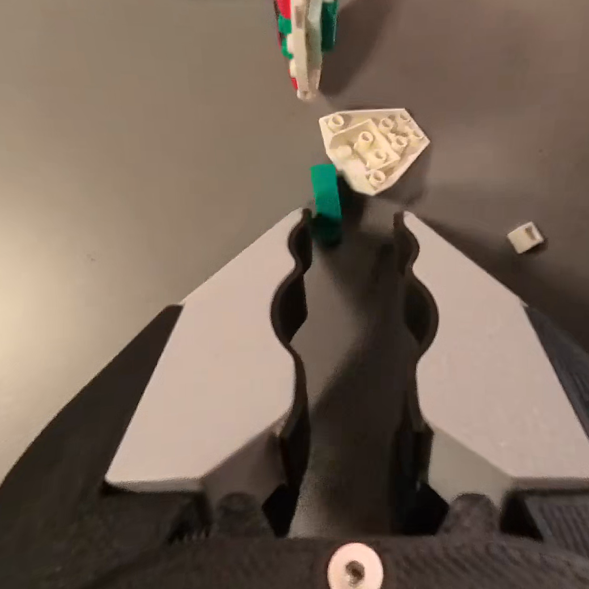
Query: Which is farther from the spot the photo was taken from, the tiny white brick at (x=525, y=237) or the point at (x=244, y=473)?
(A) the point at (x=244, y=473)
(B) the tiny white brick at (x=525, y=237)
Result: (B) the tiny white brick at (x=525, y=237)
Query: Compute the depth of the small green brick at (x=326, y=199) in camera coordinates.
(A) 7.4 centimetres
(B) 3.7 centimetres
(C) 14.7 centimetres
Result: (C) 14.7 centimetres
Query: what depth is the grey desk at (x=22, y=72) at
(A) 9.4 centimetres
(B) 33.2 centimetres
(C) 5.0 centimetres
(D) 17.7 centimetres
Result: (D) 17.7 centimetres
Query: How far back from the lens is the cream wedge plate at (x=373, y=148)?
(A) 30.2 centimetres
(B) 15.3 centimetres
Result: (B) 15.3 centimetres
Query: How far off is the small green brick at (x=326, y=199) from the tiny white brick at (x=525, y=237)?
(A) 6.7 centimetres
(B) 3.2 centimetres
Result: (A) 6.7 centimetres
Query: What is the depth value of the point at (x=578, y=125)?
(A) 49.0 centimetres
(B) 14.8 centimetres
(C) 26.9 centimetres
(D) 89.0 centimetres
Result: (B) 14.8 centimetres
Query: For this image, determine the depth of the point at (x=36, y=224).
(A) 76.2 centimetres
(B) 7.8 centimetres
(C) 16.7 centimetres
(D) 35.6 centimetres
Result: (C) 16.7 centimetres
